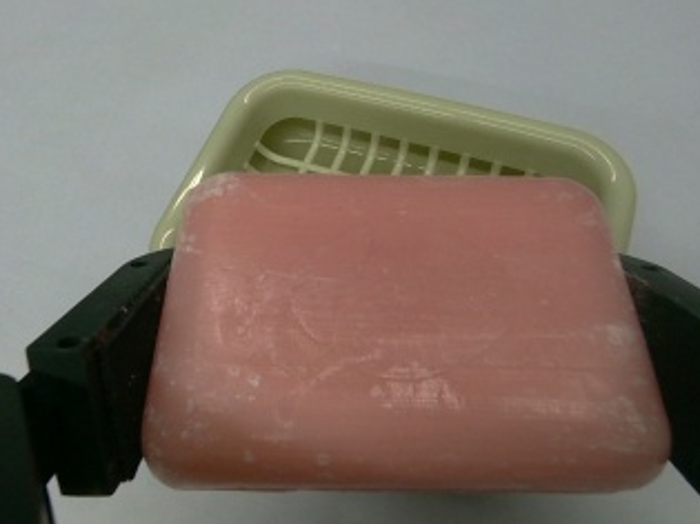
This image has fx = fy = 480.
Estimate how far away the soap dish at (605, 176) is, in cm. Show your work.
Real size ≈ 12.1 cm
Edges: (194, 160), (625, 162)
Apparent size = √((625 − 194)² + (162 − 160)²) = 431 px
Distance = focal length × real size ÷ apparent size = 480 × 12.1 ÷ 431 = 13.5 cm
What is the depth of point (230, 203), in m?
0.079
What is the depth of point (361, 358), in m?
0.066
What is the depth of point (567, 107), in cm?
17.5
